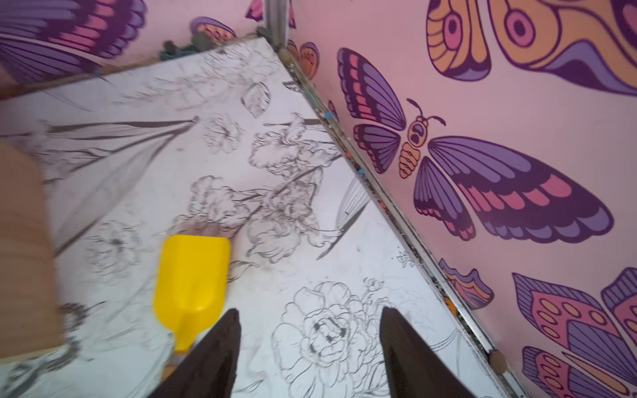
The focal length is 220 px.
Is the surface at (227, 180) in front of the surface at (560, 236), as seen from the camera? Answer yes or no.
Answer:
No.
Checking: how far is the surface at (485, 121) from my camera right now? Measure in inches. Number only.
Answer:
8.1
What depth does the camera see the yellow scoop at (193, 276) at? Measure in inches. Number only.
Answer:
9.2
I'd like to know the distance between the surface at (537, 111) and the yellow scoop at (193, 276). Measure in inches. Number only.
Answer:
13.2
The surface at (537, 111) or the surface at (268, 246): which one is nearer the camera?
Answer:
surface at (537, 111)
How far into the scene is the surface at (177, 282), counting from the camera? Measure in inches. Number only.
Answer:
9.0
Depth to the surface at (262, 128), please. Measure in inches. Number only.
Answer:
12.9
